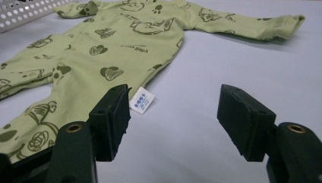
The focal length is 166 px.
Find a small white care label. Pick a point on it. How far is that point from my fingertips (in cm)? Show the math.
Where the fingertips would meet: at (173, 101), depth ≈ 11.2 cm
Small white care label: at (142, 100), depth ≈ 17.9 cm
Forward = object depth - fingertip depth = 17.9 - 11.2 = 6.7 cm
Right of the fingertips ≈ -2.9 cm
Down from the fingertips ≈ 0.3 cm
Distance = sqrt(forward^2 + right^2 + down^2) = sqrt(6.7^2 + (-2.9)^2 + 0.3^2) = 7.3 cm
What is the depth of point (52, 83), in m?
0.225
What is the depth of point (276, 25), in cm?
24.9
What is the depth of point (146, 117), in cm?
16.8
